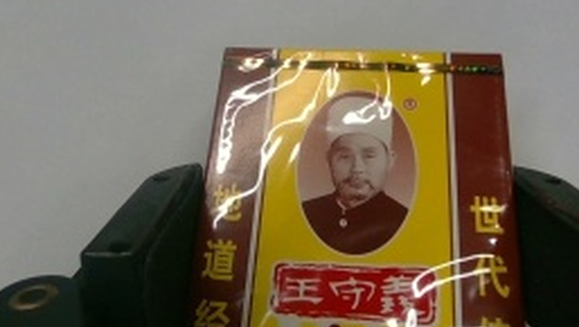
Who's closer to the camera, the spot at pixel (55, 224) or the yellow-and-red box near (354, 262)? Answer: The yellow-and-red box near (354, 262).
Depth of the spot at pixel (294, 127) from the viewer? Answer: 0.087 m.
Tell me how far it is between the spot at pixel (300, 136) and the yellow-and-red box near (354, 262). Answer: 0.024 m.
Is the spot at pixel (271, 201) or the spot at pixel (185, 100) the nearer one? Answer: The spot at pixel (271, 201).
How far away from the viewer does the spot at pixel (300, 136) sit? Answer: 0.086 m.
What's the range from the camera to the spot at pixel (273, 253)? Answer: 0.079 m.
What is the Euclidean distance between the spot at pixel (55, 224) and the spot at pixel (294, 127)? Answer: 0.075 m.
